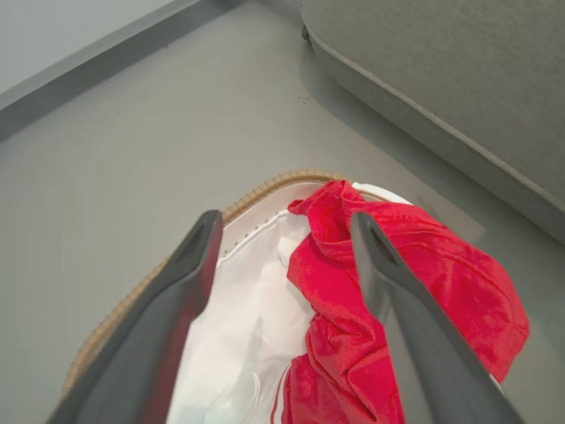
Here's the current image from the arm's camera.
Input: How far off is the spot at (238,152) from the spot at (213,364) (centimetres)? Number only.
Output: 30.1
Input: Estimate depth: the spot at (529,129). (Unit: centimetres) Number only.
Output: 30.3
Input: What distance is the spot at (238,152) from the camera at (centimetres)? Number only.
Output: 48.8
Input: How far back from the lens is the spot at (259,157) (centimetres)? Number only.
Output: 48.4
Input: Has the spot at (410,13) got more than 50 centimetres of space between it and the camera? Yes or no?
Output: no
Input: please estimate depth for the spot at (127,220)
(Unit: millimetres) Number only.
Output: 434
